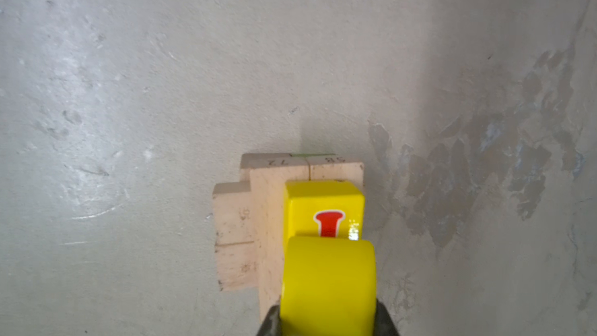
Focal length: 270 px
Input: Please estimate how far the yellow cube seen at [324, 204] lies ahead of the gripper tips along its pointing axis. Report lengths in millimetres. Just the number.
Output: 22
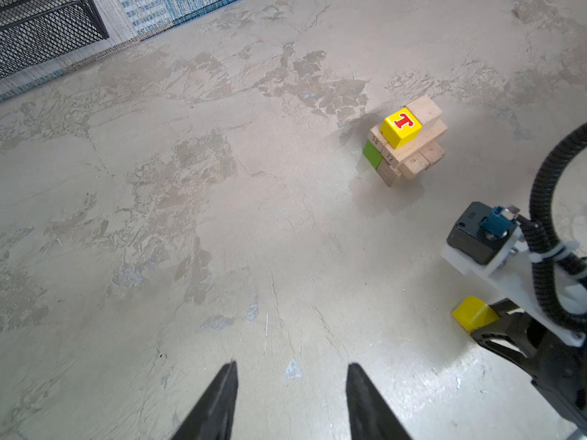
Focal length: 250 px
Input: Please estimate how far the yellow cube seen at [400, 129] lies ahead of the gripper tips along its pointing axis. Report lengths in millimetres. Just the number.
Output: 207
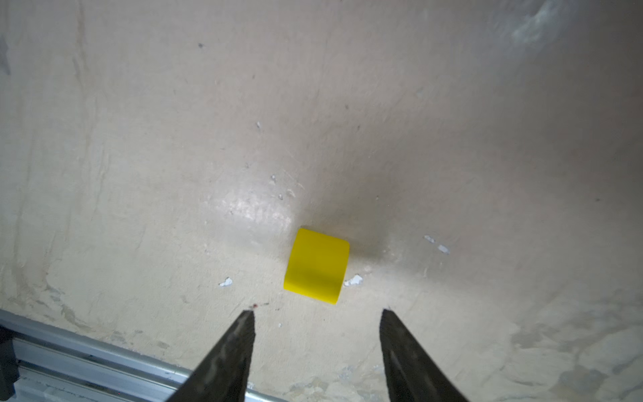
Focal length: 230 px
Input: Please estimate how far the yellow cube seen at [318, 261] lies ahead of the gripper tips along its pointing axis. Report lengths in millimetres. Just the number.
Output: 29
